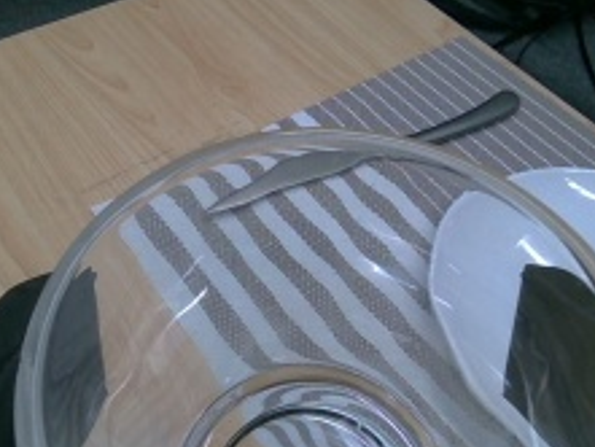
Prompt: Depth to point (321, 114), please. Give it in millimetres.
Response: 384 millimetres

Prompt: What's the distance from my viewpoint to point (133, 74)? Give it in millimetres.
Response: 387 millimetres

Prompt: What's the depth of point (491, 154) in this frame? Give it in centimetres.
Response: 37.9 centimetres

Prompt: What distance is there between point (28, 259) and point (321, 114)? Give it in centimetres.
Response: 20.0 centimetres

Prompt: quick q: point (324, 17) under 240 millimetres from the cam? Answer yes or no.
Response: no

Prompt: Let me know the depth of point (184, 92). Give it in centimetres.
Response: 38.2 centimetres

